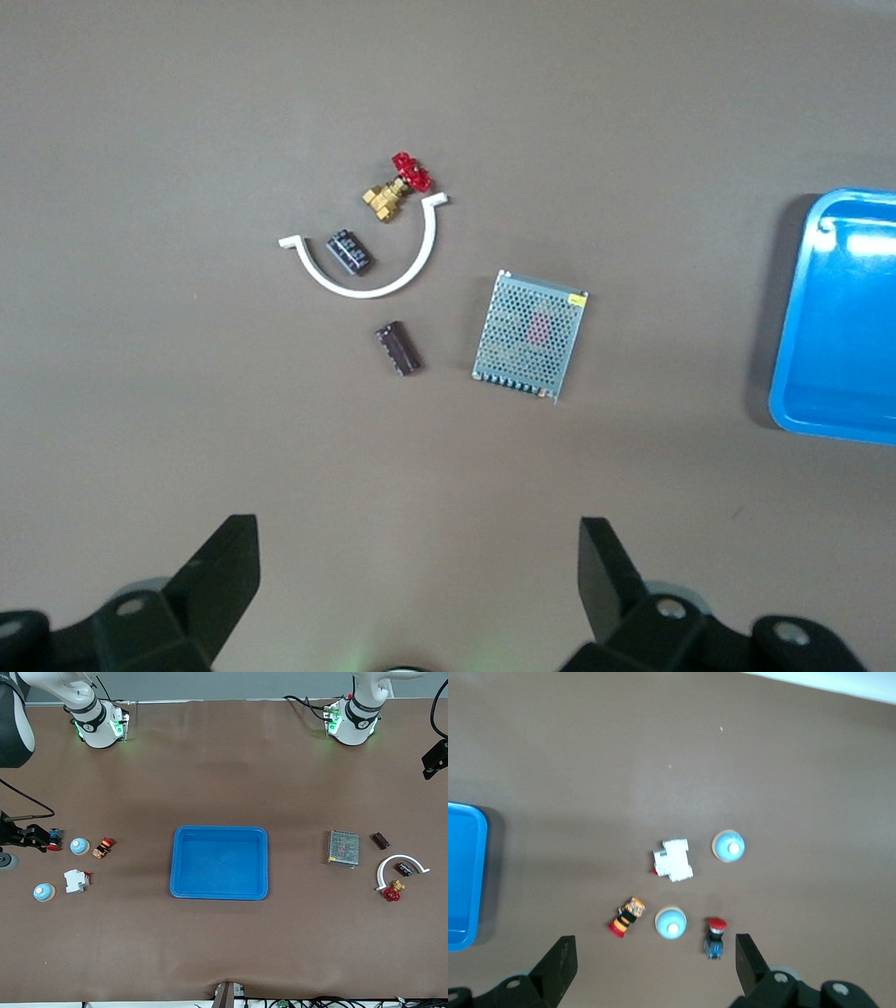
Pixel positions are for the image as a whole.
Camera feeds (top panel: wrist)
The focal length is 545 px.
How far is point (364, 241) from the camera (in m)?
0.638
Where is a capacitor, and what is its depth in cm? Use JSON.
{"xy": [349, 252], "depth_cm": 61.5}
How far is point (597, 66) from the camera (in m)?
0.590
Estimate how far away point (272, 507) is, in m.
0.693
